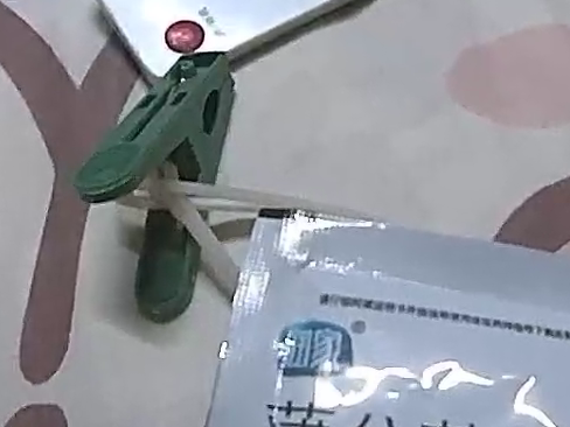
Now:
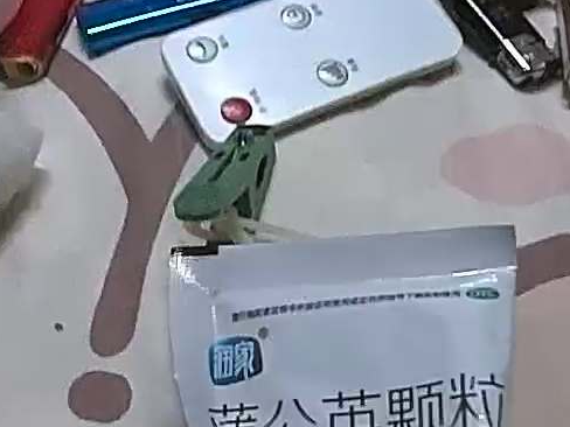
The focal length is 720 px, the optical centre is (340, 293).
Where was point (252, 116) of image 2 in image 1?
[205, 40]
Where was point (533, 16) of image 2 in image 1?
out of view
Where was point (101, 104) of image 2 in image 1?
[21, 49]
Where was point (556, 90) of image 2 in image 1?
out of view
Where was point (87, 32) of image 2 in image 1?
out of view
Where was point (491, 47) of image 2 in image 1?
out of view
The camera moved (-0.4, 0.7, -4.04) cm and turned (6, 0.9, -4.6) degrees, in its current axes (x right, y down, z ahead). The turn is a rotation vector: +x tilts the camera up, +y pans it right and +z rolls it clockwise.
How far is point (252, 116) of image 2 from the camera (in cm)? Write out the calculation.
In image 1: (205, 40)
Lens distortion: too large to triangulate
Estimated depth ≈ 18.6 cm
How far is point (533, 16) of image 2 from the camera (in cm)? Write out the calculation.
In image 1: out of view, so can't triangulate
Estimated depth ≈ 22.9 cm
